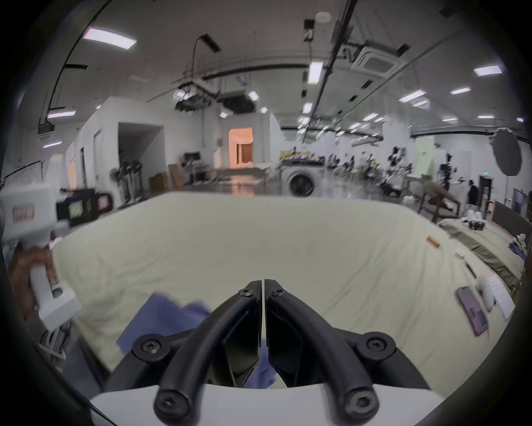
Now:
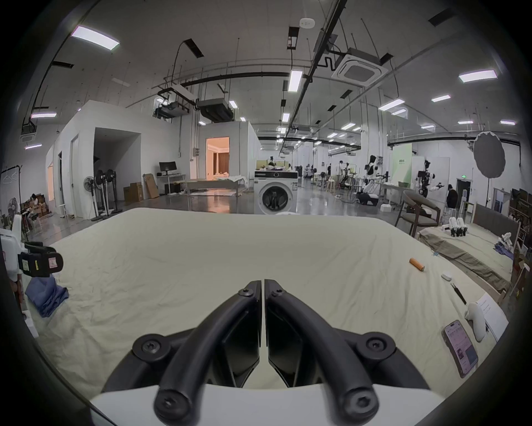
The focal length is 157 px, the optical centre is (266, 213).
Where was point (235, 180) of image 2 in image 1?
[262, 168]
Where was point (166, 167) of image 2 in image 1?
[190, 157]
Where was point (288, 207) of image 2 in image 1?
[314, 194]
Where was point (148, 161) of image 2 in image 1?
[172, 152]
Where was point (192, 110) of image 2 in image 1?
[213, 103]
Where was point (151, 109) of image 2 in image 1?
[172, 102]
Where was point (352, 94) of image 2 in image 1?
[372, 85]
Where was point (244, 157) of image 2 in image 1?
[267, 147]
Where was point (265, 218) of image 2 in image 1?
[297, 200]
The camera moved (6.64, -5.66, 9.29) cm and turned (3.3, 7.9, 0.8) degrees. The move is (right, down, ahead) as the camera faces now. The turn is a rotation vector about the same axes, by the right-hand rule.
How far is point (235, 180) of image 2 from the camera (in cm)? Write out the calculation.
Same point in image 1: (262, 168)
Lens distortion: small
Without the rotation = (262, 168) rotated by (-3.3, -7.9, -0.8) degrees = (240, 177)
Parallax in x = 240 - 235 = 5 px, too small to triangulate
Depth by eye ≈ 192.7 cm
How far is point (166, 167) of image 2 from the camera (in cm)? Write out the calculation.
Same point in image 1: (190, 157)
Lens distortion: too large to triangulate
Depth by eye ≈ 509.3 cm
